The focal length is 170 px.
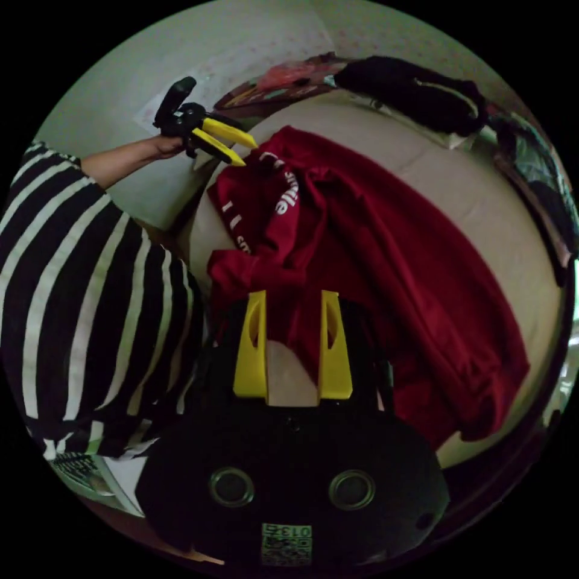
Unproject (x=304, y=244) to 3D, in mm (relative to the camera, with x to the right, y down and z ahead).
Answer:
(19, -75, 244)

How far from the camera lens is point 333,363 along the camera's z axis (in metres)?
0.071

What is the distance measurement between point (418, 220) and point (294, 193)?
0.635ft

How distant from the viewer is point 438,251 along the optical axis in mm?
179

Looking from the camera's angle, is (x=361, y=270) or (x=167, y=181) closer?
(x=361, y=270)

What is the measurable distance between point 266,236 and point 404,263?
193mm

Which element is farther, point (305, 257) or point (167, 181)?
point (167, 181)

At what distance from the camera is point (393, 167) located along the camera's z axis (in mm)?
234

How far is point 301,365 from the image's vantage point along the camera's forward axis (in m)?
0.234

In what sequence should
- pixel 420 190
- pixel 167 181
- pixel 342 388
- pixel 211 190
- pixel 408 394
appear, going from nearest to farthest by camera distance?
pixel 342 388 → pixel 408 394 → pixel 420 190 → pixel 211 190 → pixel 167 181

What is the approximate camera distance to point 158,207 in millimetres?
1493

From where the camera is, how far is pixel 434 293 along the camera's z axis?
172 mm

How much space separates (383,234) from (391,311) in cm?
9.5

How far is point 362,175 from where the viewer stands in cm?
23.9

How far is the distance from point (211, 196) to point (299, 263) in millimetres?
339

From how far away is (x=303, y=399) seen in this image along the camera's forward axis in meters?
0.225

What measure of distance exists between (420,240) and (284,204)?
20.3cm

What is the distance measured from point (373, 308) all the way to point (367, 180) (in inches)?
8.54

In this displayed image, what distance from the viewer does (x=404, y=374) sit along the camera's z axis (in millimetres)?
161

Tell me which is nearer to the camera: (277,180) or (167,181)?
(277,180)

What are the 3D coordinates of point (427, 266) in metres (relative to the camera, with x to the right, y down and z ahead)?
(0.181, -0.038, 0.182)

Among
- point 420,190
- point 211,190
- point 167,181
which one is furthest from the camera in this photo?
point 167,181

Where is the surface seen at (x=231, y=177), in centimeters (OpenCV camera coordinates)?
(-15.2, -29.7, 35.2)
